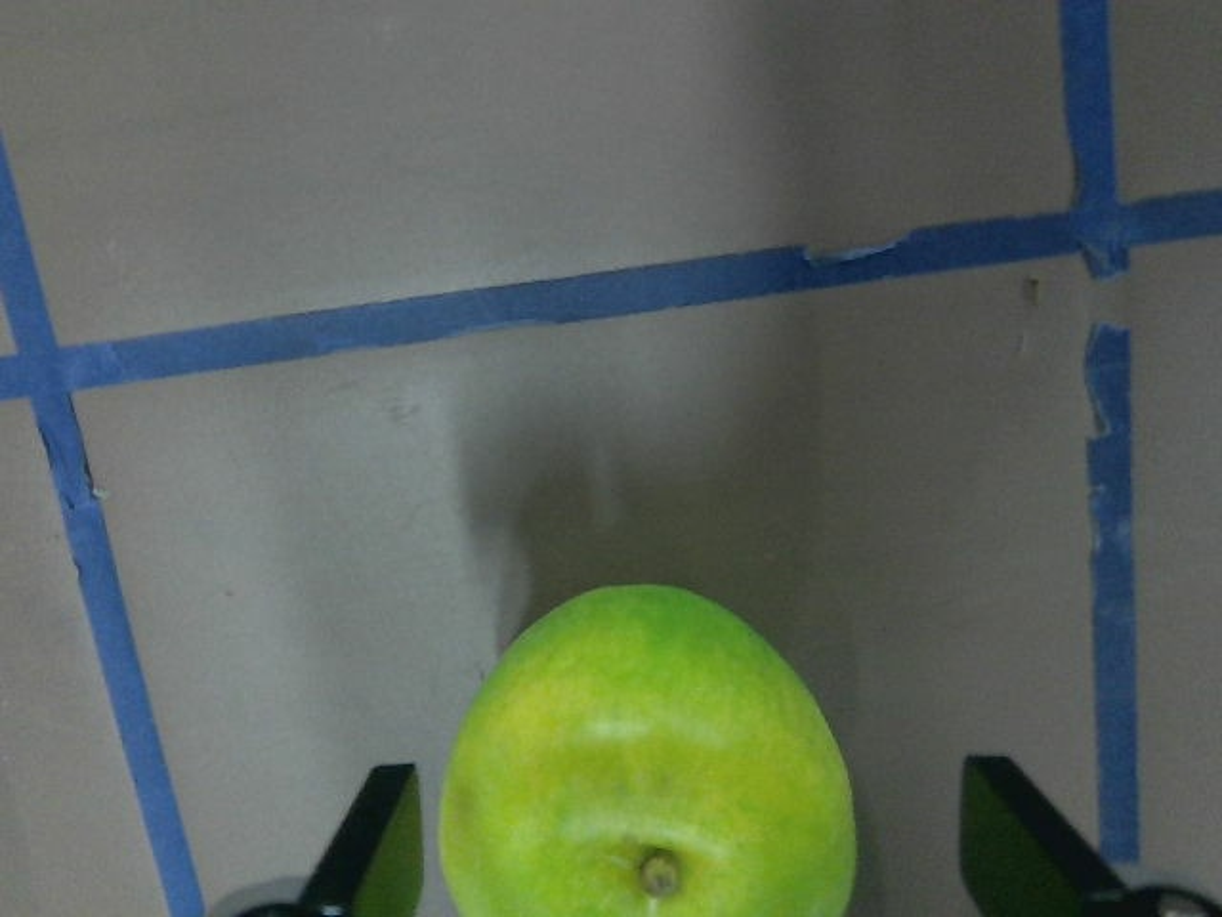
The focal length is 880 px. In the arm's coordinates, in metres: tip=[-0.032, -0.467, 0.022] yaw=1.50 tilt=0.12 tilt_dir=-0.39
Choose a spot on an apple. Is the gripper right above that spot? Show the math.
Apple: at (648, 765)
Where the gripper would land: (684, 778)
Gap right in the image ≈ -0.007 m
Gap up in the image ≈ 0.015 m
Image right, in the arm's axes = (cos(yaw), sin(yaw)) = (cos(1.50), sin(1.50)) = (0.071, 0.997)
Image up, in the arm's axes = (-sin(yaw), cos(yaw)) = (-0.997, 0.071)
Move = gap right * image right + gap up * image up = -0.007 * (0.071, 0.997) + 0.015 * (-0.997, 0.071) = (-0.015, -0.006) m
New position = tip + move = (-0.032, -0.467) + (-0.015, -0.006) = (-0.047, -0.473) m
Distance to move = sqrt((-0.015)^2 + (-0.006)^2) = 0.016 m
Lined up (within 0.02 m)? 0.016 < 0.02, so yes
